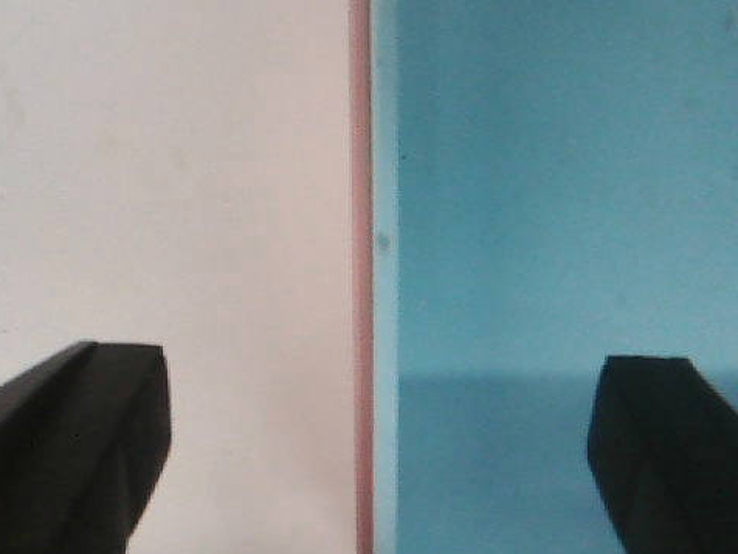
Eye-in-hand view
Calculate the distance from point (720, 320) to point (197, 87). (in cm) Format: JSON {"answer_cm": 17.9}
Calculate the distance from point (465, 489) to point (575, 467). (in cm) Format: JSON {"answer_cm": 3.7}
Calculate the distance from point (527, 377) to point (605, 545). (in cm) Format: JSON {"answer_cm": 7.4}
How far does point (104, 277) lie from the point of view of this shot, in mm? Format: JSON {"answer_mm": 232}
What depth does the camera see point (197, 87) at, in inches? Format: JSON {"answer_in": 8.8}
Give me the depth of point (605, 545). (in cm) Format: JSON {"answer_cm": 27.0}
